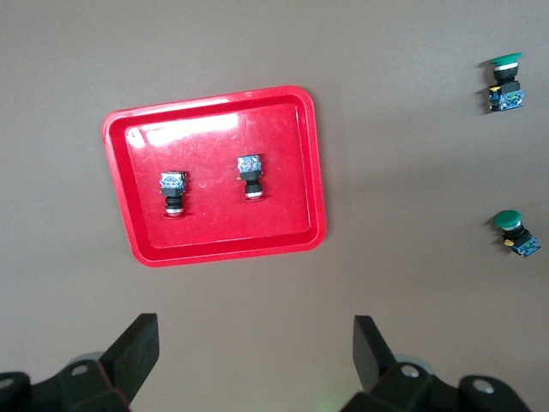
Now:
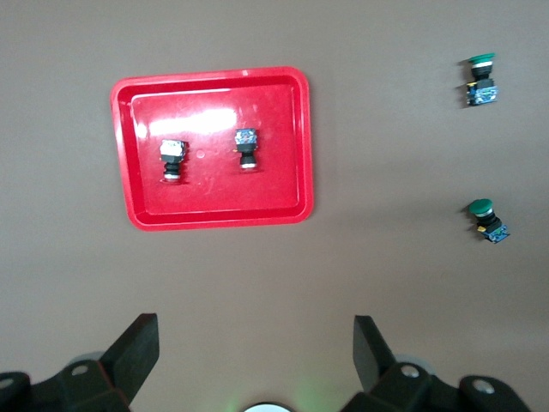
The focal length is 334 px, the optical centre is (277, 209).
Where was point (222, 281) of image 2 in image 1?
[236, 310]
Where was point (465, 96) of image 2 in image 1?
[487, 101]
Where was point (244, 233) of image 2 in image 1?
[254, 261]
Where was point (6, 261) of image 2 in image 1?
[14, 303]
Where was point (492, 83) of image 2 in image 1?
[518, 86]
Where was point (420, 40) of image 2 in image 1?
[435, 43]
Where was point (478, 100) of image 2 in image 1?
[502, 106]
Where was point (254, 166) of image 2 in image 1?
[260, 194]
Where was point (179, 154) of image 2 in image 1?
[180, 186]
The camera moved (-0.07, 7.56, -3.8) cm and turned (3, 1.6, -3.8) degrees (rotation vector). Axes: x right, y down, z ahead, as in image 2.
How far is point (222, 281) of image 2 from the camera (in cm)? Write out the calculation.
In image 1: (236, 310)
Lens distortion: small
Corrected for the turn = (236, 310) rotated by (-3, -1.6, 3.8) degrees = (218, 327)
Shift in y = 327 − 281 = 46 px
Pixels from centre = 327 − 209 = 118 px
Depth = (focal length × move down − pixels from centre × move ahead) ÷ shift = (334 × 7.56 − 118 × (-3.8)) ÷ 46 = (2525.04 − (-448.4)) ÷ 46 = 2973.44 ÷ 46 = 64.6 cm
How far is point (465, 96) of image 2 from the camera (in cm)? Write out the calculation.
In image 1: (487, 101)
Lens distortion: small
Corrected for the turn = (487, 101) rotated by (-3, -1.6, 3.8) degrees = (477, 135)
Shift in y = 135 − 96 = 39 px
Pixels from centre = 135 − 209 = -74 px
Depth = (focal length × move down − pixels from centre × move ahead) ÷ shift = (334 × 7.56 − (-74) × (-3.8)) ÷ 39 = (2525.04 − 281.2) ÷ 39 = 2243.84 ÷ 39 = 57.5 cm
